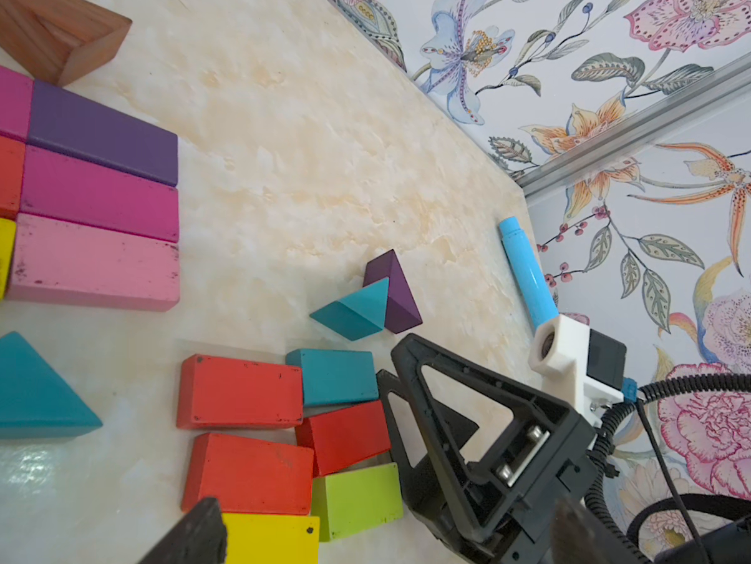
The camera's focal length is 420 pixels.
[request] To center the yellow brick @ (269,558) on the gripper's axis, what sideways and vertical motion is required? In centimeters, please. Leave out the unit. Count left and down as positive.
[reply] +5.4, +9.9
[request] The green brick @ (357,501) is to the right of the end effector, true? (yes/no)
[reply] no
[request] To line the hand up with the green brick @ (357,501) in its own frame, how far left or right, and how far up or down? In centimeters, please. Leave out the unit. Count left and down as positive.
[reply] +1.8, +11.8
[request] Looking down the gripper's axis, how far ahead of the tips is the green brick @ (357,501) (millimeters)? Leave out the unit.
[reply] 95
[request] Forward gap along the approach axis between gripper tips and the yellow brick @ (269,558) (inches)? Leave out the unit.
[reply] 2.1
